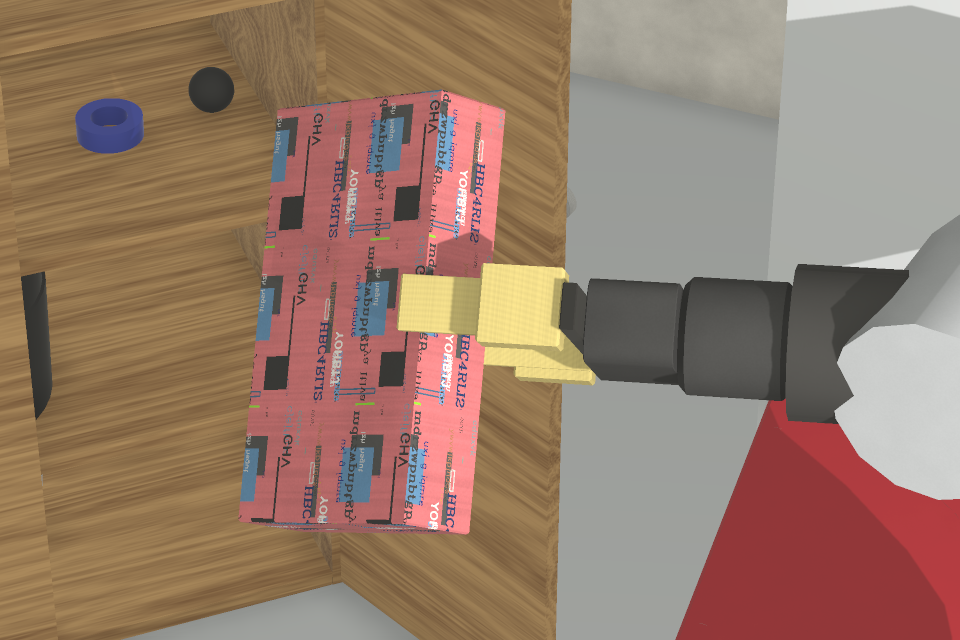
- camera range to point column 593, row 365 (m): 1.3
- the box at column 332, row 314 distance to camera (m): 1.3
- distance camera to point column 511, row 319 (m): 1.2
